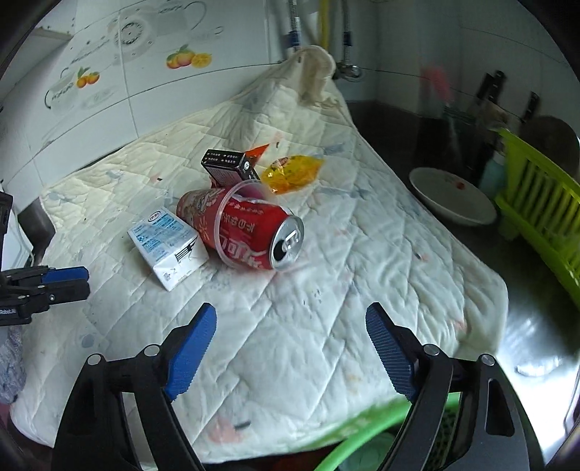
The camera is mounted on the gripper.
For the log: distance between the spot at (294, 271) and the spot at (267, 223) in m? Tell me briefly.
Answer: The real-world distance between the spot at (294, 271) and the spot at (267, 223) is approximately 0.068 meters.
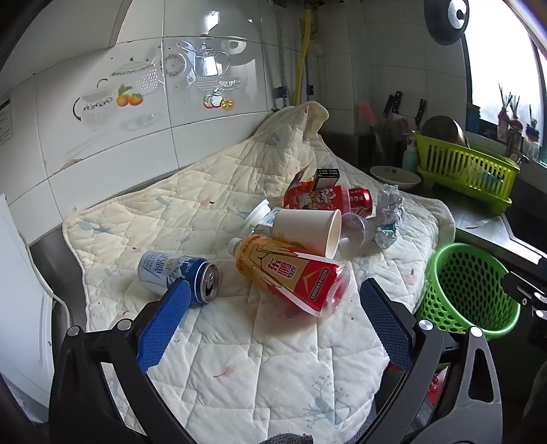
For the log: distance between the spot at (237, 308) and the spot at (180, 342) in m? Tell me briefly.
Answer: The real-world distance between the spot at (237, 308) and the spot at (180, 342) is approximately 0.089 meters.
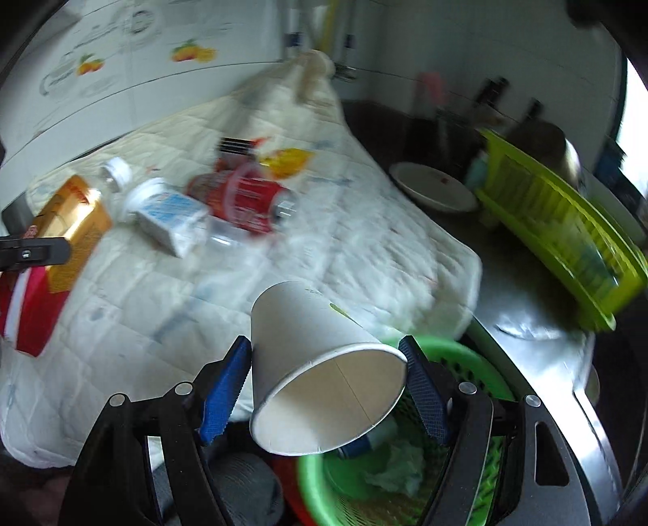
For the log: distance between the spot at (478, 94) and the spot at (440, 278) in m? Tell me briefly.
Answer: The real-world distance between the spot at (478, 94) and the spot at (440, 278) is approximately 0.660 meters.
